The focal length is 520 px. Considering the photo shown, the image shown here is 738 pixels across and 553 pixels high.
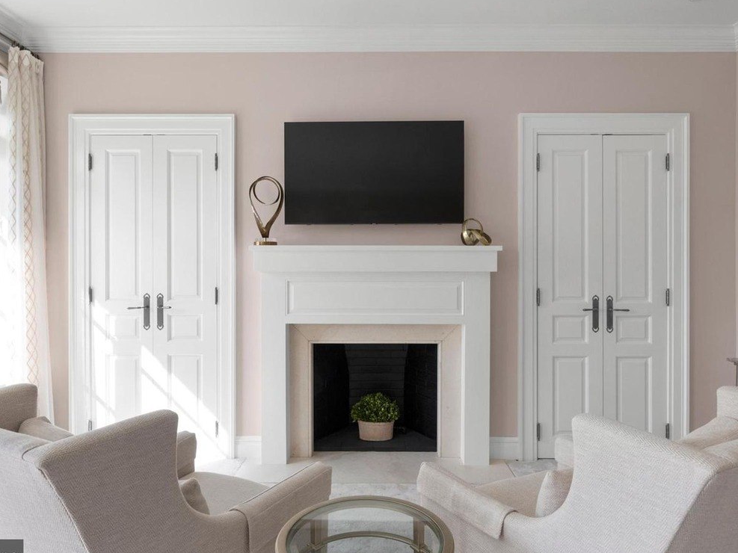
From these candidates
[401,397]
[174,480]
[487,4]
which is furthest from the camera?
[401,397]

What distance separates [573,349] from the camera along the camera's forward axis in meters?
3.40

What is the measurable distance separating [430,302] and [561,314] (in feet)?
2.91

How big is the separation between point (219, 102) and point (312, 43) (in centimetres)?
73

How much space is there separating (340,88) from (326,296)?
1372mm

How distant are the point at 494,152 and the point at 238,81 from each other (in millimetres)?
1749

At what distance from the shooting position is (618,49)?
3.37 meters

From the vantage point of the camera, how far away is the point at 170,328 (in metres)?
3.45

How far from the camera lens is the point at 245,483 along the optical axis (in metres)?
2.06

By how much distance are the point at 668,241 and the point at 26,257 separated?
409cm

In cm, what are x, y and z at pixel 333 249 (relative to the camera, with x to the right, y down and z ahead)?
(-22, -17, 322)

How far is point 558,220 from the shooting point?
3390mm

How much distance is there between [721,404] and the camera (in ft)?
5.45

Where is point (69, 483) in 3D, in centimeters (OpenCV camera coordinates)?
(-64, 45, 114)

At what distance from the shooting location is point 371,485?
302 cm

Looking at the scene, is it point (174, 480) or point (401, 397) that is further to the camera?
point (401, 397)

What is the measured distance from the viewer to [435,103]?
11.2ft

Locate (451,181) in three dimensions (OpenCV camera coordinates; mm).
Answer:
(540, -615, 3379)

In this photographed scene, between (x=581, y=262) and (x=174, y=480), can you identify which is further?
(x=581, y=262)

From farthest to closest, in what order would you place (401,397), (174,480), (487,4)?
(401,397), (487,4), (174,480)

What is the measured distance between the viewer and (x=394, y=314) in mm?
3276

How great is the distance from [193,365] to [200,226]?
0.92 m
